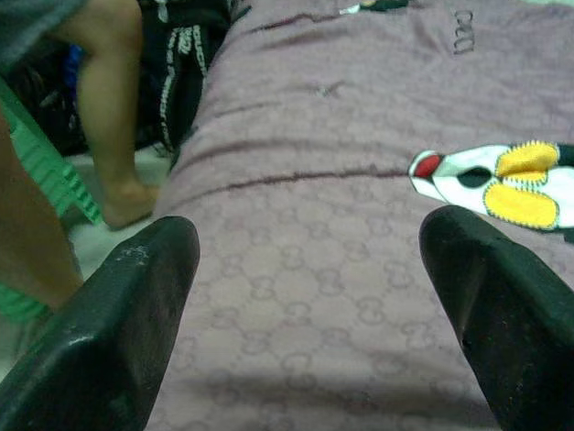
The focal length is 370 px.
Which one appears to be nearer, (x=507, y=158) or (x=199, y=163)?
(x=507, y=158)

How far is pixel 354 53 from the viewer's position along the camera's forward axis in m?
0.440

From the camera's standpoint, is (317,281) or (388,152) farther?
(388,152)

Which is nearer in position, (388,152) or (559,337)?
(559,337)

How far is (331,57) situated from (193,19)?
2.200ft

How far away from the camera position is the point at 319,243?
0.199 meters

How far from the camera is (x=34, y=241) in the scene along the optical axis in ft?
1.634

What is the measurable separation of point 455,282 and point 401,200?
143 millimetres

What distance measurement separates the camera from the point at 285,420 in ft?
0.446

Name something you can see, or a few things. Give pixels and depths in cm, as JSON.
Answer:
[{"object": "purple cloth", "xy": [307, 270], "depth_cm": 18.5}]

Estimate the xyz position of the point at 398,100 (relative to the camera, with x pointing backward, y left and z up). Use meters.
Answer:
(-0.330, -0.099, 0.102)

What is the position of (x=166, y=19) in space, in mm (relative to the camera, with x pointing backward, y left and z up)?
(-977, 318, 514)

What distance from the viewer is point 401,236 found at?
19.9cm

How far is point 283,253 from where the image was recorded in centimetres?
19.7

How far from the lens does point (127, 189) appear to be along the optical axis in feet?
2.793

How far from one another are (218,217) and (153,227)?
0.487 feet

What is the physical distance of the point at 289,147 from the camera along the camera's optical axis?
28.5 centimetres

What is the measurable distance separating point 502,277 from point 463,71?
373mm
